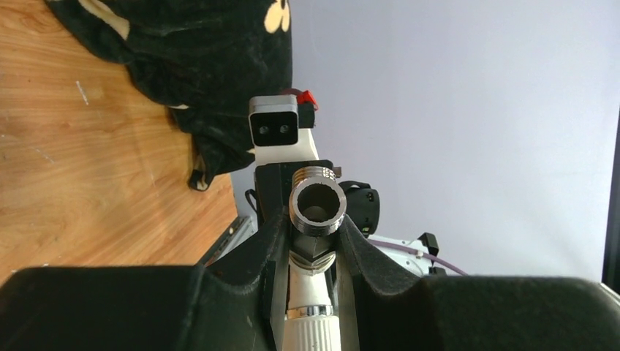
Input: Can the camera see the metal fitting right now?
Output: yes
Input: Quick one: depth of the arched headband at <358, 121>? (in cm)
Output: I can't see the arched headband here.
